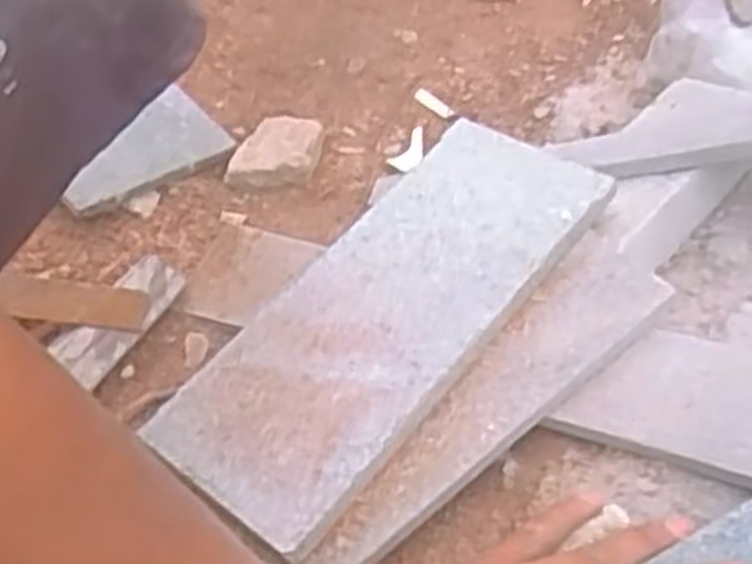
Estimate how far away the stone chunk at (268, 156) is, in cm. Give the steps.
Edges: (233, 152), (321, 152)
True size ≈ 6.6 cm
Size in pixels = 321 − 233 = 88 px
Focal length ≈ 1010 px
Depth = focal length × true size ÷ size in pixels = 1010 × 6.6 ÷ 88 = 75.8 cm
